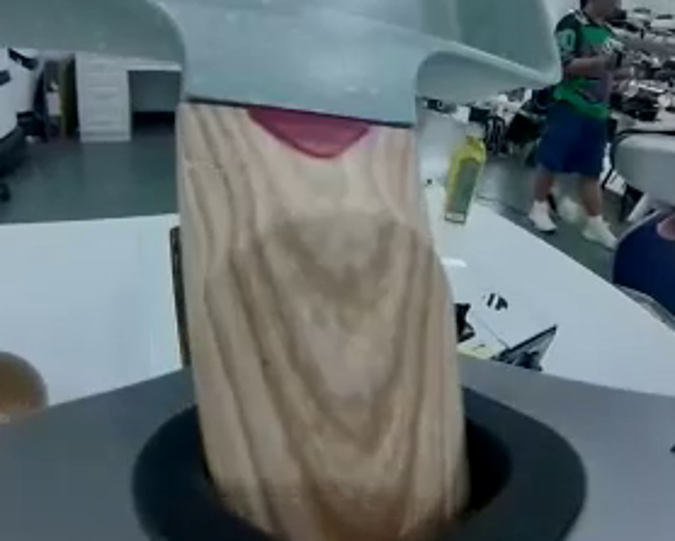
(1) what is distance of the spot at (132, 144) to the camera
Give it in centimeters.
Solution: Approximately 261.5 centimeters
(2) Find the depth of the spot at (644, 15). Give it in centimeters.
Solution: Approximately 220.5 centimeters
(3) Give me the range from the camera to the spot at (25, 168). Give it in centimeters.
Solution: Approximately 201.5 centimeters
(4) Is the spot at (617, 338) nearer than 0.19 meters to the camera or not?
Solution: Nope
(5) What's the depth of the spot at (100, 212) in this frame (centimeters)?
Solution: Approximately 186.0 centimeters
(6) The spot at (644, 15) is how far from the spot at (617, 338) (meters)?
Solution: Approximately 3.828 meters
